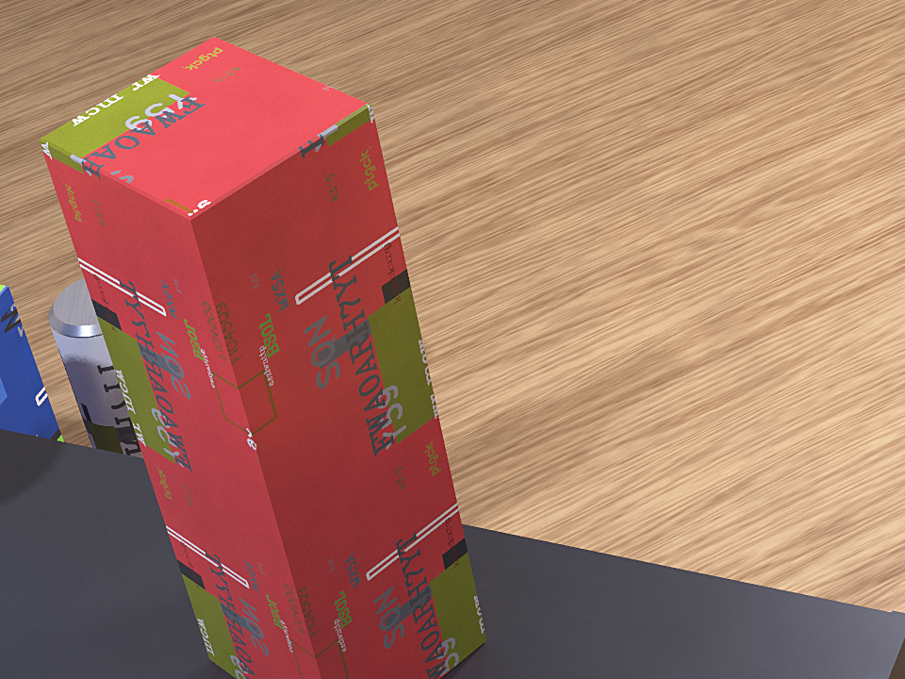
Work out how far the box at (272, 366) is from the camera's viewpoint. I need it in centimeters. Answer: 63.1cm
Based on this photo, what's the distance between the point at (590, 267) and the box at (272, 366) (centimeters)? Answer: 69.8cm
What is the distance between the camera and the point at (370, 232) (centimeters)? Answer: 63.9cm
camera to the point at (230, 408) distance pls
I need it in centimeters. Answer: 63.6cm
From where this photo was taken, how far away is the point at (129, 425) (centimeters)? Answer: 115.3cm
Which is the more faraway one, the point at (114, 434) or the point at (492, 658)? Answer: the point at (114, 434)
